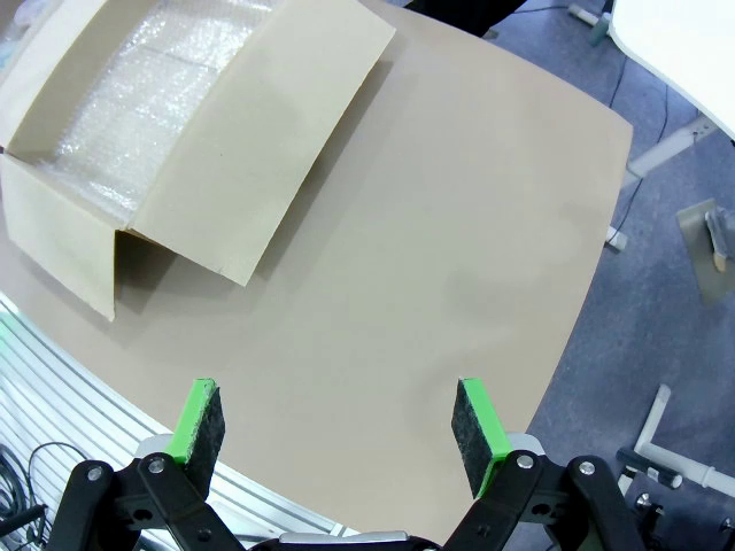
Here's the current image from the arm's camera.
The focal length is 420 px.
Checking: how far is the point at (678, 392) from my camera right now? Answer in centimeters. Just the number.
124.7
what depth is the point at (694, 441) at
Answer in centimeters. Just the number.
122.0
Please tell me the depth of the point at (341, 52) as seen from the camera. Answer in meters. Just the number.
0.393
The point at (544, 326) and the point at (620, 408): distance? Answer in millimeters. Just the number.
1160
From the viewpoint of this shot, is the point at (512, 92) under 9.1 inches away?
No.
